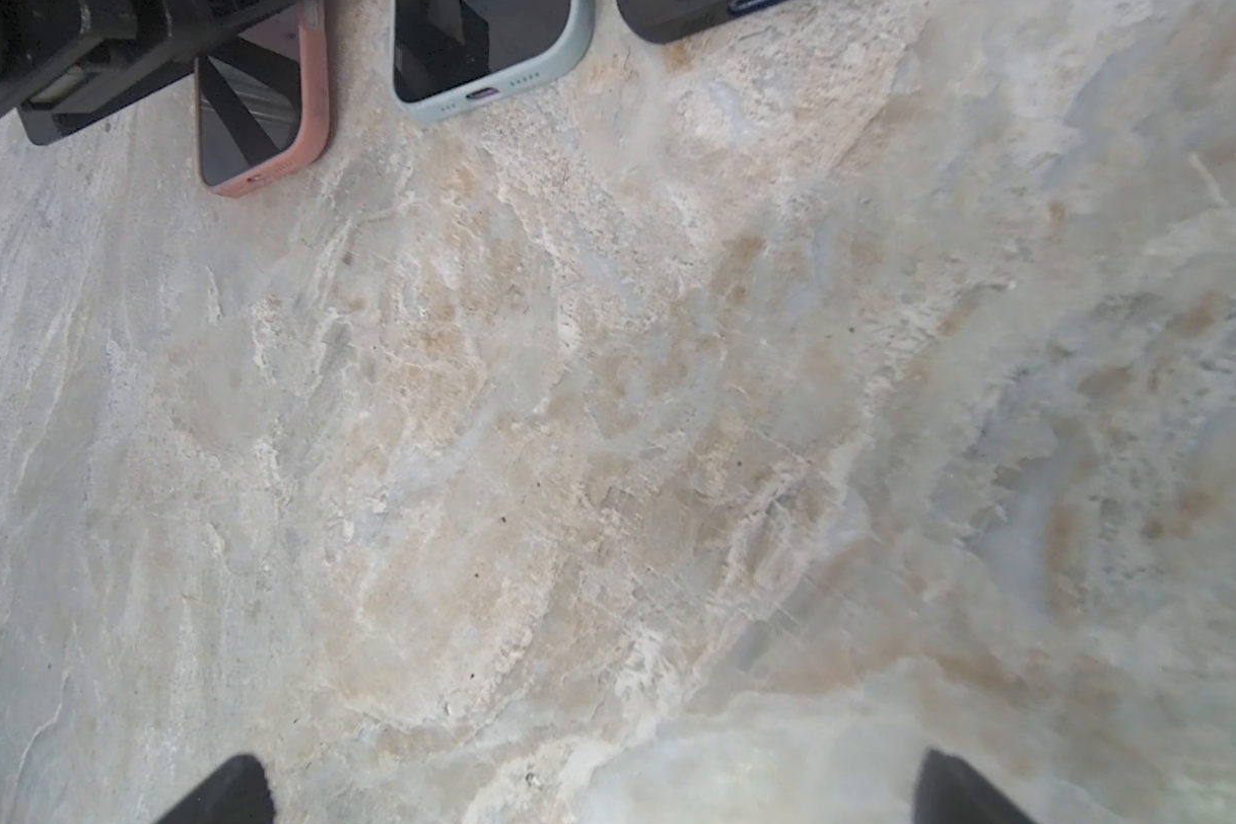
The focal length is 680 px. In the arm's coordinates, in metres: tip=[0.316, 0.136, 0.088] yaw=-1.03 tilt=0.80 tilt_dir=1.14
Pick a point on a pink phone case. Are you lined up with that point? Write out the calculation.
Pink phone case: pixel (303, 157)
Where the gripper would land if lowered straight down: (750, 686)
Gap right in the picture ≈ -0.161 m
Gap up in the picture ≈ 0.163 m
Picture right, in the arm's axes = (cos(yaw), sin(yaw)) = (cos(-1.03), sin(-1.03)) = (0.515, -0.857)
Picture up, in the arm's axes = (-sin(yaw), cos(yaw)) = (0.857, 0.515)
Move = gap right × picture right + gap up × picture up = -0.161 × (0.515, -0.857) + 0.163 × (0.857, 0.515) = (0.057, 0.222) m
Goal = tip + move = (0.316, 0.136) + (0.057, 0.222) = (0.373, 0.358) m
Length of the move = √(0.057² + 0.222²) = 0.229 m
Lined up (within 0.02 m)? 0.229 ≥ 0.02, so no
